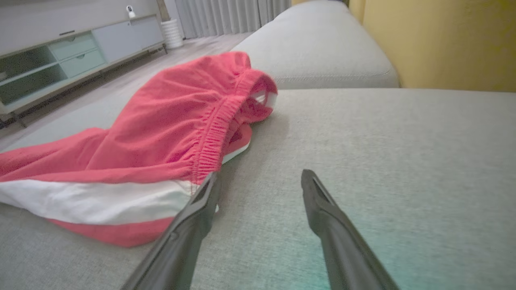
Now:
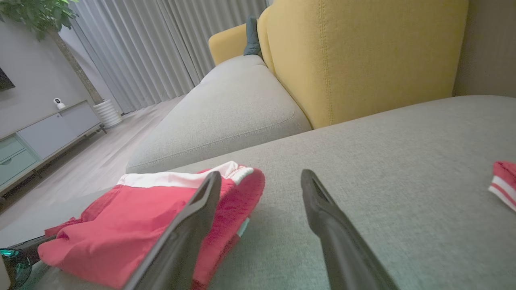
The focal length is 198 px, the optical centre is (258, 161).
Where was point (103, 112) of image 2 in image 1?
[168, 31]
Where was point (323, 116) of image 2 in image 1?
[426, 79]
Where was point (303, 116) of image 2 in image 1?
[396, 76]
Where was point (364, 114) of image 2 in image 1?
[478, 91]
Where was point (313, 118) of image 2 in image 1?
[406, 80]
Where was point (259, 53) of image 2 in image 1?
[346, 1]
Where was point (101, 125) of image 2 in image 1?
[164, 45]
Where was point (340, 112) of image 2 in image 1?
[450, 81]
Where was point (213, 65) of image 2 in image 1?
[288, 5]
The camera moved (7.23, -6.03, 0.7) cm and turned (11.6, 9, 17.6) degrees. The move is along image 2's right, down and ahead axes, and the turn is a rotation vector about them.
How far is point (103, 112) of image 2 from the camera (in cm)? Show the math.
Match in image 1: (168, 31)
Lens distortion: small
Corrected for the turn = (168, 31) rotated by (-11.6, -9, -17.6) degrees = (108, 109)
Shift in x = 108 − 103 = 5 px, too small to triangulate
Depth by eye ≈ 284.4 cm
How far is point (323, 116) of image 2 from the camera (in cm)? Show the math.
Match in image 1: (426, 79)
Lens distortion: too large to triangulate
Depth by eye ≈ 48.0 cm
